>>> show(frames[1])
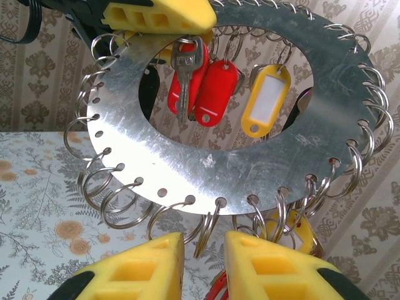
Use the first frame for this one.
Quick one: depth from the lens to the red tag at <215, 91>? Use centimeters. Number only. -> 16.4
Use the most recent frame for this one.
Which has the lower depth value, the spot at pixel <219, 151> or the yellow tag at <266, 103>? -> spot at pixel <219, 151>
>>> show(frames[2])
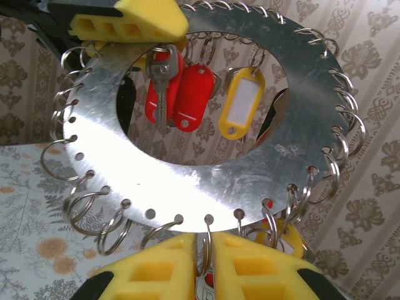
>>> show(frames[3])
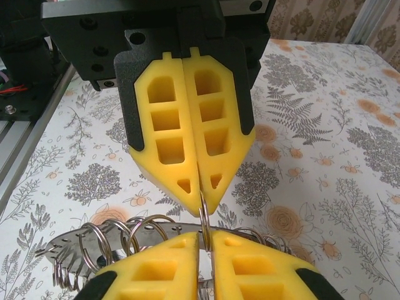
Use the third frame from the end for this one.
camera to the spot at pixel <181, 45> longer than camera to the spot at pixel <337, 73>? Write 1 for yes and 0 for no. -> 1
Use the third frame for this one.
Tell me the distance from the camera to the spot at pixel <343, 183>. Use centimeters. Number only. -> 32.5
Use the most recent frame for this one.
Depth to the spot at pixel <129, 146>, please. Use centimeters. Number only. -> 9.4
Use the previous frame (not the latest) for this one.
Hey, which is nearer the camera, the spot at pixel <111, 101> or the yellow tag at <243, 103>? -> spot at pixel <111, 101>
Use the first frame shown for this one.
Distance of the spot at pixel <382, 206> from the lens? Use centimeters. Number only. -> 47.4
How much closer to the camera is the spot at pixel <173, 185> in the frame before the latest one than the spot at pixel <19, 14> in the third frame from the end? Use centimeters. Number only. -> 45.9
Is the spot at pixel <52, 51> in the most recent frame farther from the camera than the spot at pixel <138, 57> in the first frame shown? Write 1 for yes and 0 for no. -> 1
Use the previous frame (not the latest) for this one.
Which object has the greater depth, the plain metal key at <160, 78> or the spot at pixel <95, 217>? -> spot at pixel <95, 217>
